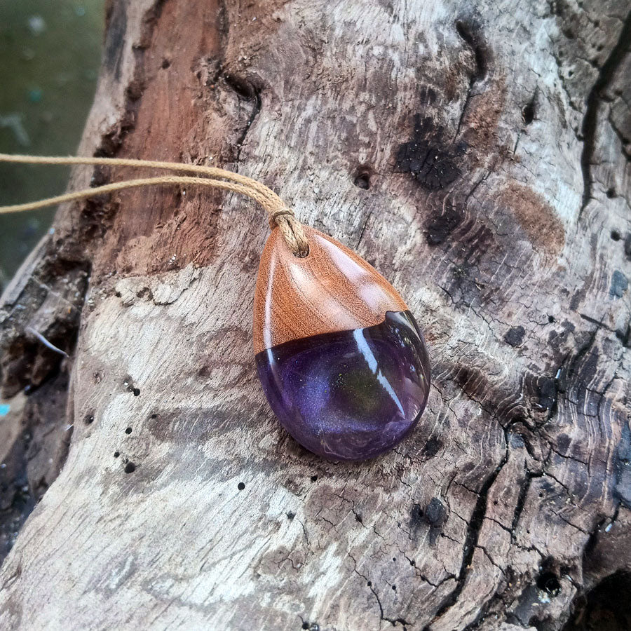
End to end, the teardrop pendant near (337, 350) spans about 4 centimetres.
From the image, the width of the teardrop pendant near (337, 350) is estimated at 3 centimetres.
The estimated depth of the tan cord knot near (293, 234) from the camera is 12 centimetres.
